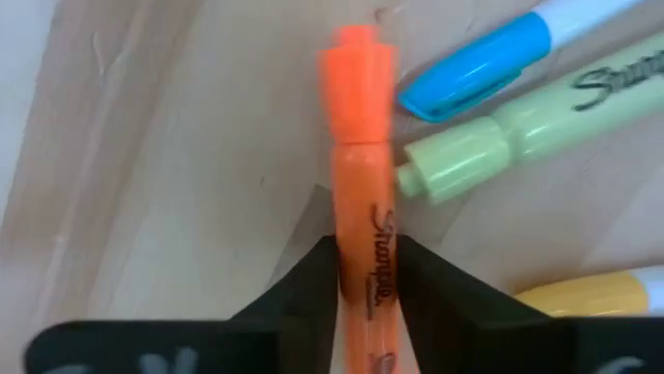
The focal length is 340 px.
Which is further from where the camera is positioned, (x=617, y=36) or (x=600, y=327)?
(x=617, y=36)

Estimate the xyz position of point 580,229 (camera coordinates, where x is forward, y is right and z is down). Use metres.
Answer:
(0.092, 0.068, 0.011)

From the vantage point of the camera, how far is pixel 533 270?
0.316ft

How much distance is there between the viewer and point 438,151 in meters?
0.08

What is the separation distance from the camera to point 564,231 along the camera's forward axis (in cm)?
9.3

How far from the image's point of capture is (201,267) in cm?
10.3

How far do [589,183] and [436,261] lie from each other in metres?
0.05

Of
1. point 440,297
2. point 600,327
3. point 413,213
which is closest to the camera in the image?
point 600,327

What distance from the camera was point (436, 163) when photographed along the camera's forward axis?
8.0 centimetres

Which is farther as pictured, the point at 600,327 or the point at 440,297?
the point at 440,297

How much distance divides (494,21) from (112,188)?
112 millimetres

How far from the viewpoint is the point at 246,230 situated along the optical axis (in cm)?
9.8

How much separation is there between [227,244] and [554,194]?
0.09 meters

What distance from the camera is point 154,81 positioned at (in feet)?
0.29

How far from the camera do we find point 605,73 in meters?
0.07

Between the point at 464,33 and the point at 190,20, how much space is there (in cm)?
6.8

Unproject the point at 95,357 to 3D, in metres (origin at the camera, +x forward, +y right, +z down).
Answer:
(0.036, -0.026, 0.018)
